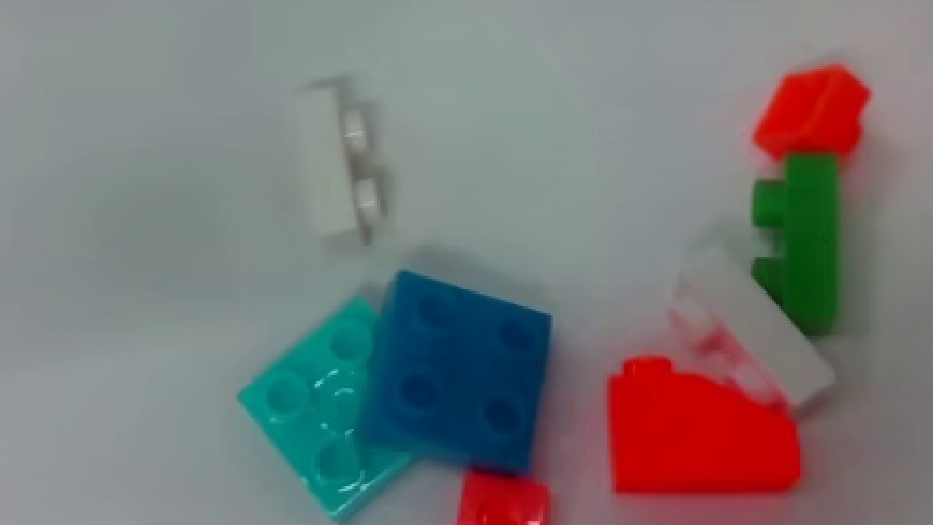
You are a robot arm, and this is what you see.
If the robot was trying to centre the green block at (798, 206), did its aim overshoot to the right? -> No
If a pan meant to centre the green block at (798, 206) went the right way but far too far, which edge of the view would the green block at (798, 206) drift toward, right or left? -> Left
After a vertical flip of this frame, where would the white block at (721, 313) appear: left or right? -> Right
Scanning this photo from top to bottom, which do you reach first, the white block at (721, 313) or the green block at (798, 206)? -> The green block
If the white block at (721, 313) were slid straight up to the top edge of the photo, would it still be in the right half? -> Yes
